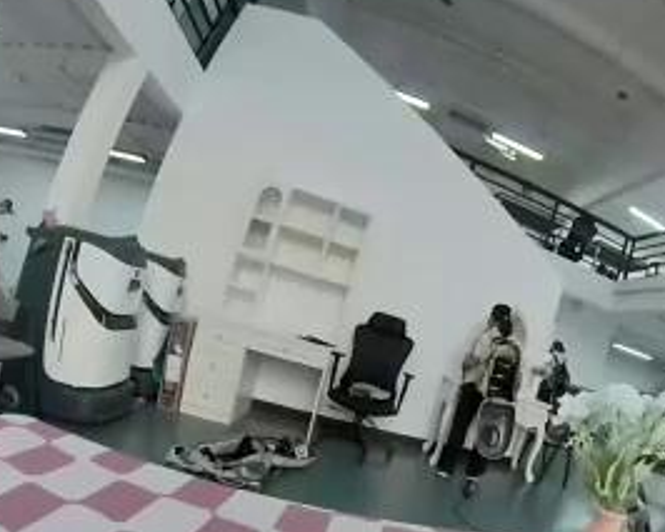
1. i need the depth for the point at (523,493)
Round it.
7 feet.
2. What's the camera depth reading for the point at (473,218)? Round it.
11 feet.
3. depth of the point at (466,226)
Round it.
11 feet.
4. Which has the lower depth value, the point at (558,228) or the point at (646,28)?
The point at (646,28).
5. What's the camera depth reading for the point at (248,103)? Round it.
11 feet.
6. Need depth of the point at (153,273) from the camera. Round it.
9 feet.
